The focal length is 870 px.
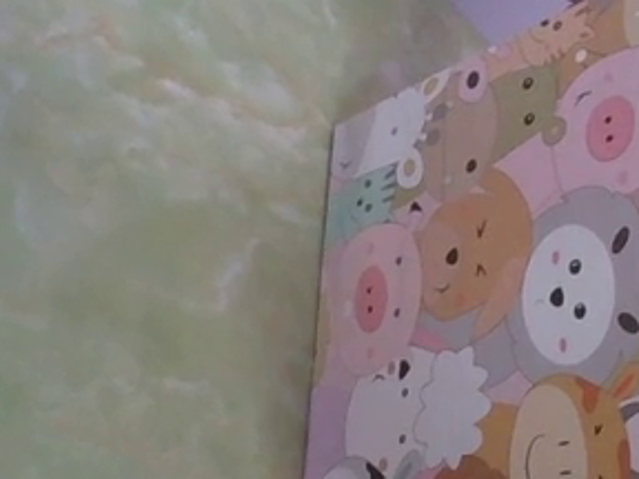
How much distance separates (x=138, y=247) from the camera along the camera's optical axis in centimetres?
35.1

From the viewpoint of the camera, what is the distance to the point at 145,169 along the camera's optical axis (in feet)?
1.193

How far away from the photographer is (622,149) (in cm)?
30.2

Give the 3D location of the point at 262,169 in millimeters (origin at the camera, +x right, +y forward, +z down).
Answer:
(-24, 408, -31)

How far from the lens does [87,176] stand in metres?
0.346

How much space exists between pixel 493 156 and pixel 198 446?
16.3 centimetres

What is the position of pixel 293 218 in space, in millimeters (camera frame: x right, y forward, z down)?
(-11, 413, -9)

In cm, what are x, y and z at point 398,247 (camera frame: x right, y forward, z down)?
(3.4, 37.6, 0.4)

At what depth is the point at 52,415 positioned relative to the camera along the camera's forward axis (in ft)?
1.012

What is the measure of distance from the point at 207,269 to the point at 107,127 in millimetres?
66

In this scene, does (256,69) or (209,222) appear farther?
(256,69)

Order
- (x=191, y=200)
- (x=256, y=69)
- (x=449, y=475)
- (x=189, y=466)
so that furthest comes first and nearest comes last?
(x=256, y=69) → (x=191, y=200) → (x=189, y=466) → (x=449, y=475)

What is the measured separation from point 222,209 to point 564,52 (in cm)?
15.6

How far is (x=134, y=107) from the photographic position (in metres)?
0.369

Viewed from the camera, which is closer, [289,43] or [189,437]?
[189,437]

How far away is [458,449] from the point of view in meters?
0.314

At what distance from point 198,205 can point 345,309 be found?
0.077m

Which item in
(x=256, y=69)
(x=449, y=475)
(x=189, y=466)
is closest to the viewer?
(x=449, y=475)

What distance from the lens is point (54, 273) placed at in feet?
1.067

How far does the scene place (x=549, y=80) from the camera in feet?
1.126

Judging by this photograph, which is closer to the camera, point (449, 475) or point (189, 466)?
point (449, 475)

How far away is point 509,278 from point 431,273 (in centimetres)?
4.1

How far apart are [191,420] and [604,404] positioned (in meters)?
0.160
